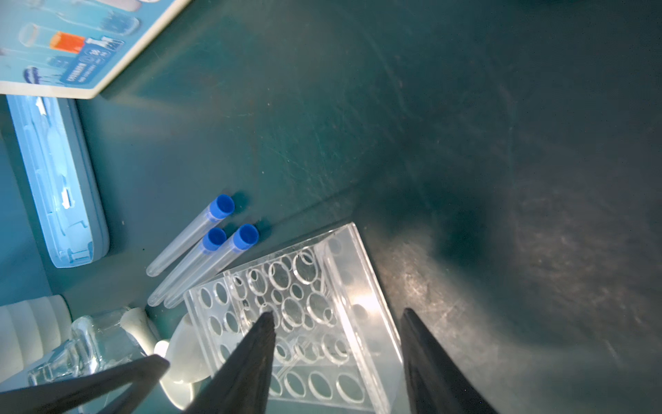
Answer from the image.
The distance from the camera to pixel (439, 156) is 11 cm.
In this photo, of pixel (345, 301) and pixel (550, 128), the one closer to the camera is pixel (550, 128).
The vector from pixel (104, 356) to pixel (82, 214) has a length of 20 cm.
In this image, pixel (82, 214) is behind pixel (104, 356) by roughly 7 cm.
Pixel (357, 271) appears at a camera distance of 14 cm.
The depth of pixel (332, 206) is 14 cm.
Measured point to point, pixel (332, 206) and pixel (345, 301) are 6 cm apart.
